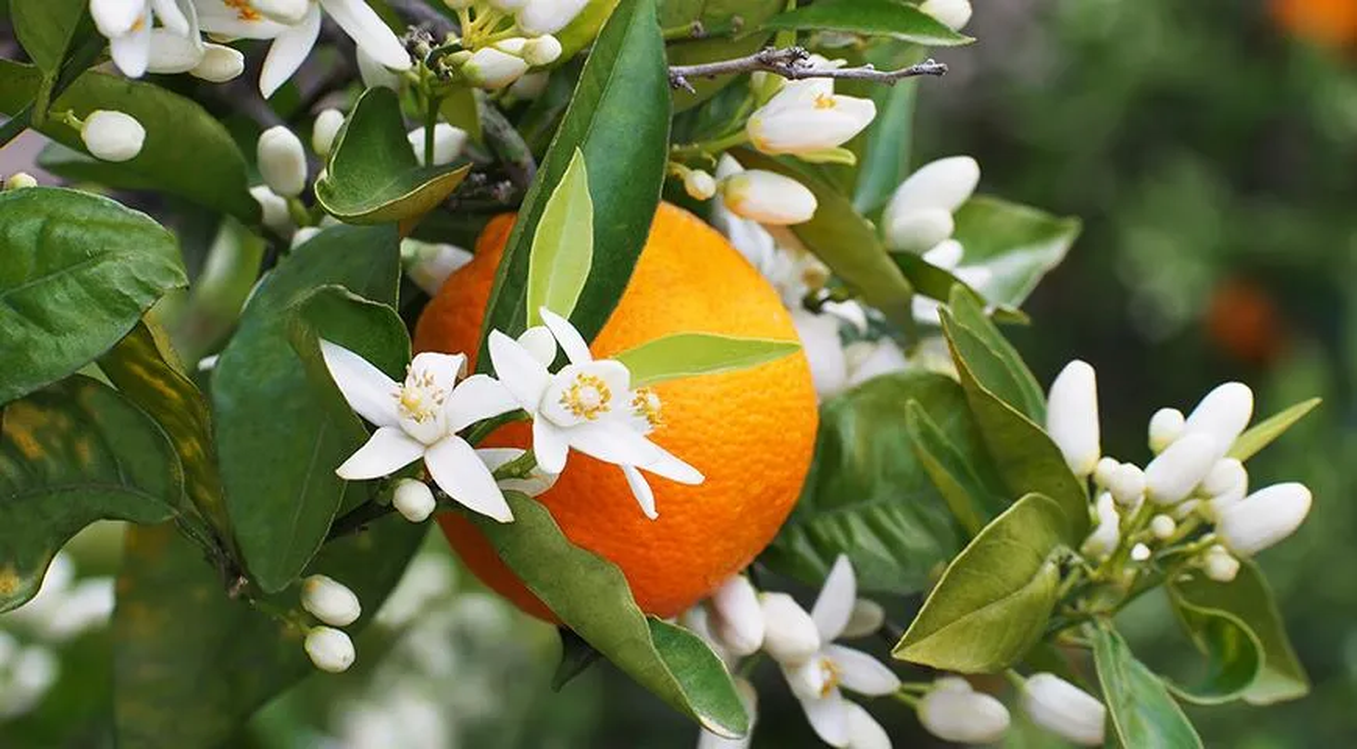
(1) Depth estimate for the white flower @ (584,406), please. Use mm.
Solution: About 424 mm.
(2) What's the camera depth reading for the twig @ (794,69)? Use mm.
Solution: The twig @ (794,69) sits about 464 mm away.
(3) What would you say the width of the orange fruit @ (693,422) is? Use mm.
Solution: Close to 71 mm.
